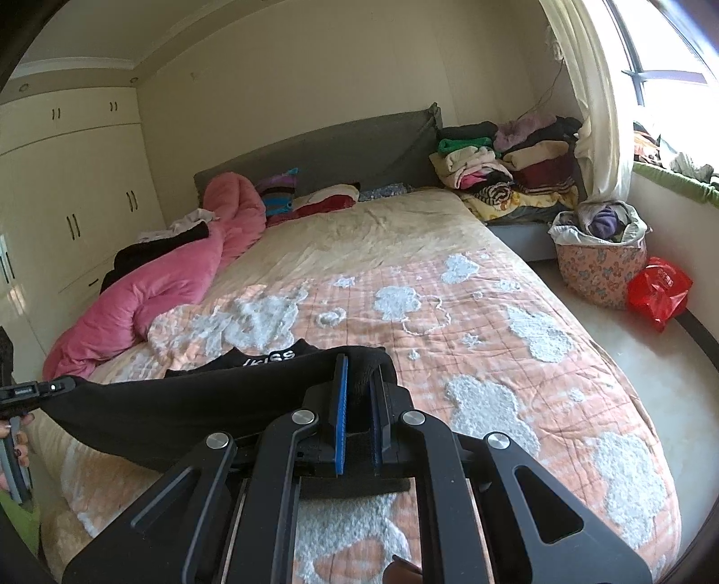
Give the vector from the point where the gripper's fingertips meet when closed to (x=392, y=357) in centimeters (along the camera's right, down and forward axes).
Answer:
(5.2, 5.5, 27.0)

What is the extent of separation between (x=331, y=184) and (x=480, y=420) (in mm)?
1927

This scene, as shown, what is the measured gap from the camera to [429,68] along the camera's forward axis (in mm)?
1612

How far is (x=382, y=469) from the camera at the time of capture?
6.6cm

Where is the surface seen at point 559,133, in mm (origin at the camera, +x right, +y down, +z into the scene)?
(1274, -1020, 1155)

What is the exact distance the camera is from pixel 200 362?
0.481m

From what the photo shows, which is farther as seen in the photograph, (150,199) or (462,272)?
(150,199)

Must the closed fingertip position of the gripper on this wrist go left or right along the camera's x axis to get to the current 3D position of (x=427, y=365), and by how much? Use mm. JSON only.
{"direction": "right", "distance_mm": 97}

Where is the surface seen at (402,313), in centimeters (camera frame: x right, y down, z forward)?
(8.3, 3.3, 49.9)

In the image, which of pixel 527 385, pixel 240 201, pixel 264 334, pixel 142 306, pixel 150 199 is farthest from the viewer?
pixel 150 199

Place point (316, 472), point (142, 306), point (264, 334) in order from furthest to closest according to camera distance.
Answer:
1. point (142, 306)
2. point (264, 334)
3. point (316, 472)

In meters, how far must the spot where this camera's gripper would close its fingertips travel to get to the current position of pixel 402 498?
0.178

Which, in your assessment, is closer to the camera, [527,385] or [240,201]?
[527,385]

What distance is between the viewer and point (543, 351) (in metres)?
0.323

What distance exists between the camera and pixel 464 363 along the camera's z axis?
1.162ft

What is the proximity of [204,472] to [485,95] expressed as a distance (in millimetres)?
2574

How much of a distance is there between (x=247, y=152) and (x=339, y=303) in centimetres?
212.0

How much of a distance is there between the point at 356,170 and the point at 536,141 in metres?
1.280

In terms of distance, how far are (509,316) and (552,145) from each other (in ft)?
5.032

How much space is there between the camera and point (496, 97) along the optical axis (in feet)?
5.366

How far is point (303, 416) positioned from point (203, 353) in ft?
1.776

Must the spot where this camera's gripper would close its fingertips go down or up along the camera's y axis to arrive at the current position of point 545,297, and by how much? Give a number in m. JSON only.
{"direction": "up", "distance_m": 0.032}

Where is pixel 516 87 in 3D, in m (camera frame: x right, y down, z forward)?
(1.353, -1.763, 1.544)

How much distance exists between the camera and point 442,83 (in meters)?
1.659

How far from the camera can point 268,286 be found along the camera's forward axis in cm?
77.7

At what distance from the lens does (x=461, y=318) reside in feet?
1.464
